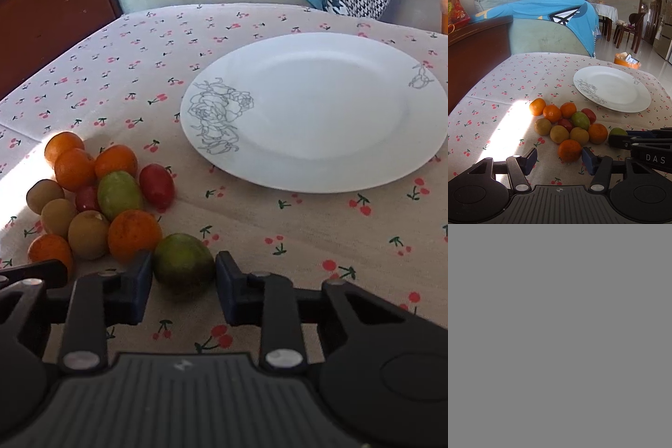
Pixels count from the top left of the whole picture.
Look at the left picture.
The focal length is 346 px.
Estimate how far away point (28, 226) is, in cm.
23.4
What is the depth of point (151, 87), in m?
0.322
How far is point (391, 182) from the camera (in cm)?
17.8
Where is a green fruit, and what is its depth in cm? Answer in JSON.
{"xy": [183, 268], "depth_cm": 15.4}
